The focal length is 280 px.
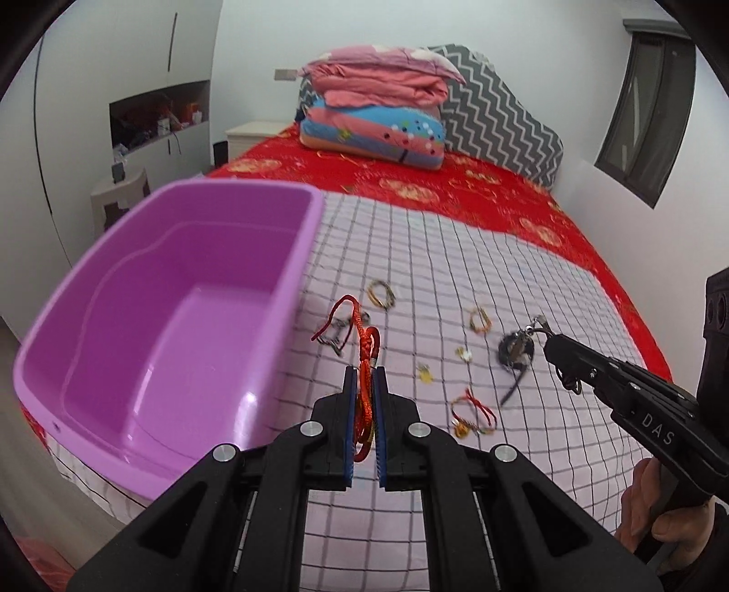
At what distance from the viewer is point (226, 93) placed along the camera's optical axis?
1520 millimetres

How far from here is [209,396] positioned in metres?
0.30

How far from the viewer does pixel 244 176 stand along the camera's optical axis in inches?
30.70

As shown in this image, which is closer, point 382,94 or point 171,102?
point 382,94

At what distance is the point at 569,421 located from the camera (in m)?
0.36

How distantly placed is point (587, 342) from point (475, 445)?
1.469 ft

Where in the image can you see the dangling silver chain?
[531, 330]

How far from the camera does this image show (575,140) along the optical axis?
1.35m

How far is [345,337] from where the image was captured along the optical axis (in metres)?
0.41

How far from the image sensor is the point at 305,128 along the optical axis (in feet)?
3.25

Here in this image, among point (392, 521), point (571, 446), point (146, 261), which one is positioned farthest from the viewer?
point (571, 446)

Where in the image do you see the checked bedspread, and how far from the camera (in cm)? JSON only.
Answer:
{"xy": [456, 255], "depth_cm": 64.7}

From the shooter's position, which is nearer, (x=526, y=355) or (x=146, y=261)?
(x=146, y=261)

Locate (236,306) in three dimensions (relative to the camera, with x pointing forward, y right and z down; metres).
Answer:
(0.408, -0.202, 0.004)

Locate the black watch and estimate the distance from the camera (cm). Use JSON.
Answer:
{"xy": [515, 353], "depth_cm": 43.0}

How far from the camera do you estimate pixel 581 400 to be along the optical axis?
0.40m

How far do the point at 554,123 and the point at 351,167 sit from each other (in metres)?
1.63

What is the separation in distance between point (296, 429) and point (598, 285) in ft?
3.64

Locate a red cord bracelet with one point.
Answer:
(365, 339)

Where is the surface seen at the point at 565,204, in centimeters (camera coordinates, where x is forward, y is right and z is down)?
(168.5, 157.7, -79.0)

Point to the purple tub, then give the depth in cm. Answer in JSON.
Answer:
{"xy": [219, 196], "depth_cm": 33.0}

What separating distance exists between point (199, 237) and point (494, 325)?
0.54 m
